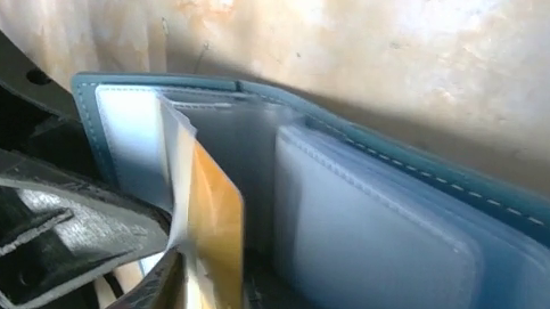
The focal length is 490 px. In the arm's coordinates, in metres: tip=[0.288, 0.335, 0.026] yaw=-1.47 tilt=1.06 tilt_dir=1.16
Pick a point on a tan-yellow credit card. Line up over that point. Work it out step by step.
Tan-yellow credit card: at (216, 236)
Going straight down, the gripper lands at: (213, 255)
Gap right in the picture ≈ 0.019 m
Gap up in the picture ≈ 0.019 m
Picture right, in the arm's axes = (cos(yaw), sin(yaw)) = (cos(-1.47), sin(-1.47)) = (0.101, -0.995)
Picture up, in the arm's axes = (-sin(yaw), cos(yaw)) = (0.995, 0.101)
Move = gap right × picture right + gap up × picture up = 0.019 × (0.101, -0.995) + 0.019 × (0.995, 0.101) = (0.021, -0.017) m
Target = tip + move = (0.288, 0.335) + (0.021, -0.017) = (0.309, 0.318) m
Length of the move = √(0.021² + (-0.017)²) = 0.027 m
Lined up before moving (within 0.02 m)? 0.027 ≥ 0.02, so no
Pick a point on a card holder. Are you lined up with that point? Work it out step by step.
Card holder: at (450, 253)
Going straight down, the gripper lands at: (213, 255)
Gap right in the picture ≈ 0.076 m
Gap up in the picture ≈ 0.043 m
Picture right, in the arm's axes = (cos(yaw), sin(yaw)) = (cos(-1.47), sin(-1.47)) = (0.101, -0.995)
Picture up, in the arm's axes = (-sin(yaw), cos(yaw)) = (0.995, 0.101)
Move = gap right × picture right + gap up × picture up = 0.076 × (0.101, -0.995) + 0.043 × (0.995, 0.101) = (0.050, -0.071) m
Target = tip + move = (0.288, 0.335) + (0.050, -0.071) = (0.338, 0.264) m
Length of the move = √(0.050² + (-0.071)²) = 0.087 m
Lined up (within 0.02 m)? 0.087 ≥ 0.02, so no
